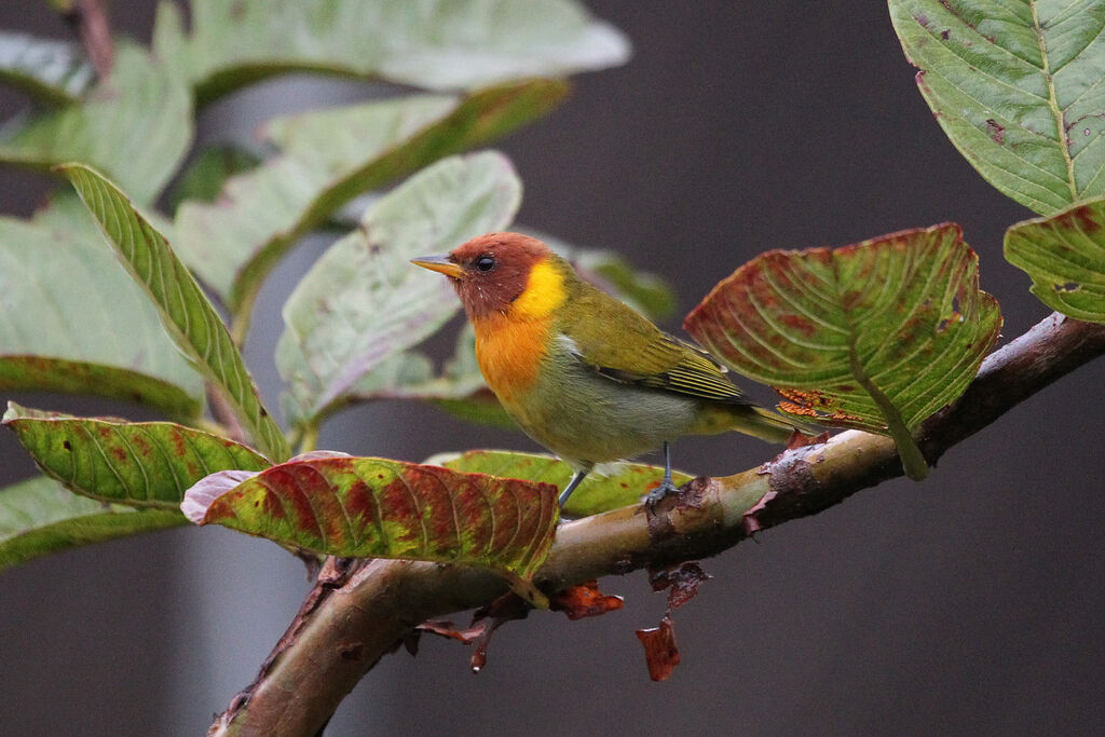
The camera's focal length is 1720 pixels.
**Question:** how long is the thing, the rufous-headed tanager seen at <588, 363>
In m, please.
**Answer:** Roughly 0.147 meters

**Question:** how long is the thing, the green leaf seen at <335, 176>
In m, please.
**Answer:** Roughly 0.145 meters

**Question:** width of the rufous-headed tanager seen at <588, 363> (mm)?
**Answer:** Roughly 57 millimeters

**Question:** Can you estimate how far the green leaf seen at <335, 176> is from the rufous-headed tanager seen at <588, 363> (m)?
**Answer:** Roughly 0.110 meters

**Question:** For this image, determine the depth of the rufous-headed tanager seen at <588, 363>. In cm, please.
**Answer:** Roughly 60.4 centimeters

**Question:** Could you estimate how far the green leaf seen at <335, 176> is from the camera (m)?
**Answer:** Roughly 0.597 meters

